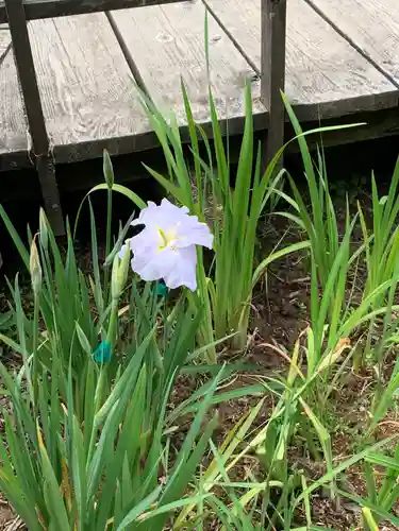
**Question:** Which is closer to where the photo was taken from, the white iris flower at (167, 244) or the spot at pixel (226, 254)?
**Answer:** The white iris flower at (167, 244) sits closer.

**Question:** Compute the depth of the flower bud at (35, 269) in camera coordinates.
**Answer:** Approximately 5.5ft.

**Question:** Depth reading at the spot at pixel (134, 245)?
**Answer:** That's 5.6ft.

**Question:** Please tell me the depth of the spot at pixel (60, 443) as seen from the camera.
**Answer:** Roughly 6.0ft from the viewpoint.

